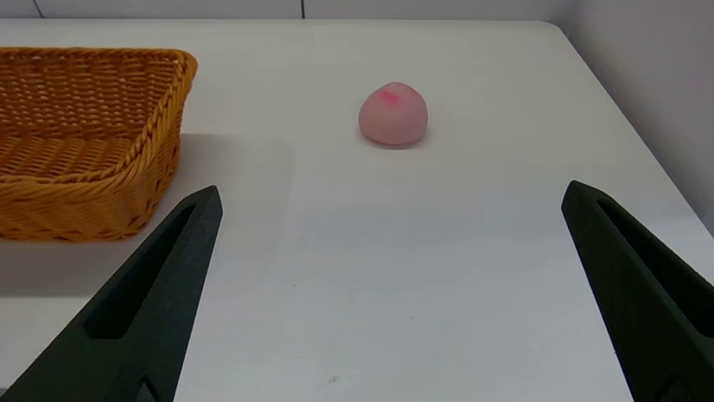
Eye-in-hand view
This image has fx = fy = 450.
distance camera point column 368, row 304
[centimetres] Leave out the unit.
28.9
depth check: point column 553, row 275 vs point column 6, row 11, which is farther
point column 6, row 11
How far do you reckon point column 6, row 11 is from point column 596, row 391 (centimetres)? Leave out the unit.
85.8
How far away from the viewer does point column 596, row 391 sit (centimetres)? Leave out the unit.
24.6
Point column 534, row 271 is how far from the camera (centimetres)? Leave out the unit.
31.0
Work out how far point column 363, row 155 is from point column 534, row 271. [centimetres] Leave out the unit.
17.9
